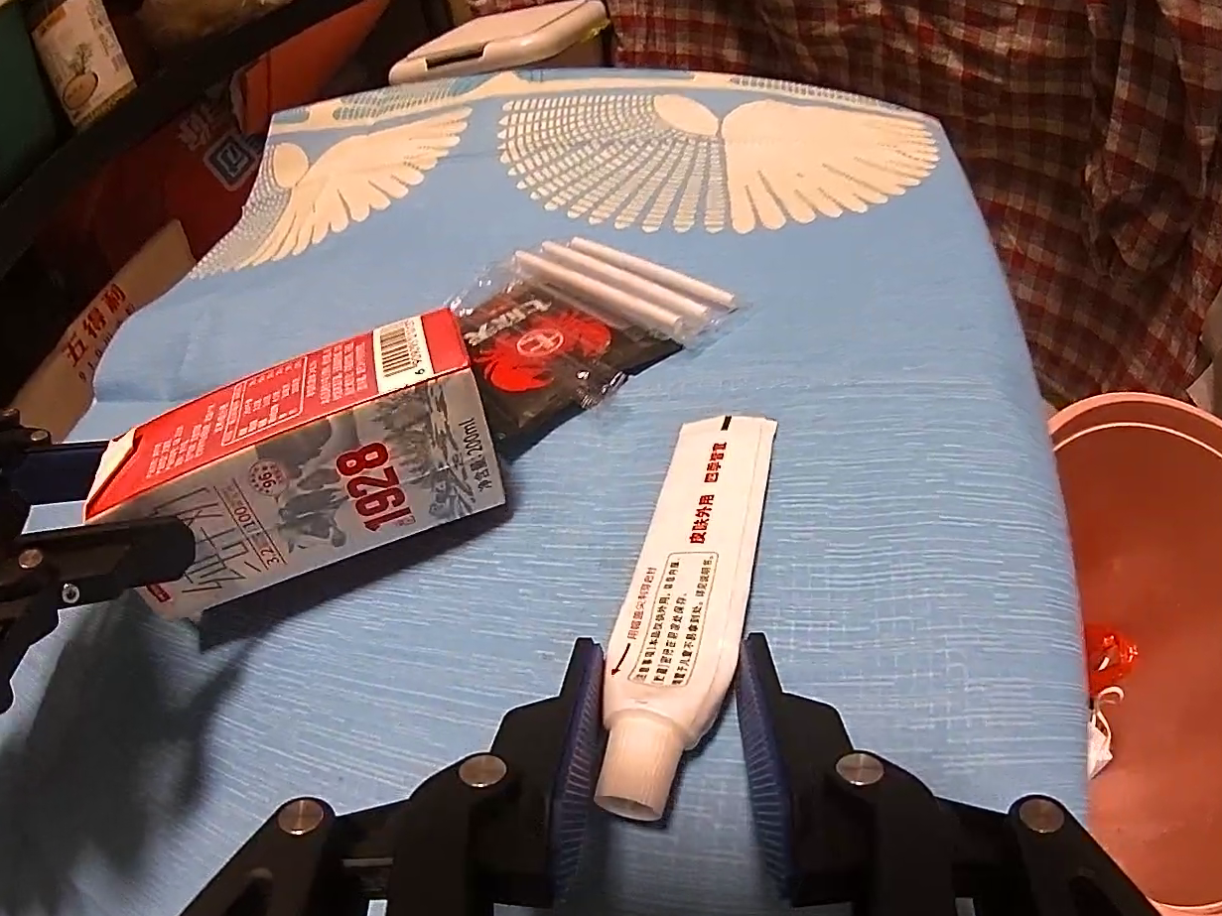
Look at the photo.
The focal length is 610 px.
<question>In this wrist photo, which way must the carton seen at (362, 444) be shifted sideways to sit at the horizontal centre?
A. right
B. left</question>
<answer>A.</answer>
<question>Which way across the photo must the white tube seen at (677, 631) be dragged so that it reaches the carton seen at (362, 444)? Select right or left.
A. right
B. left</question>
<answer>B.</answer>
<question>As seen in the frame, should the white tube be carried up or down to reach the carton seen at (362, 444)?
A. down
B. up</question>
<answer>B.</answer>
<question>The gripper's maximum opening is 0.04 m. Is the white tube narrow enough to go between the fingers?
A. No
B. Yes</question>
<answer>B.</answer>
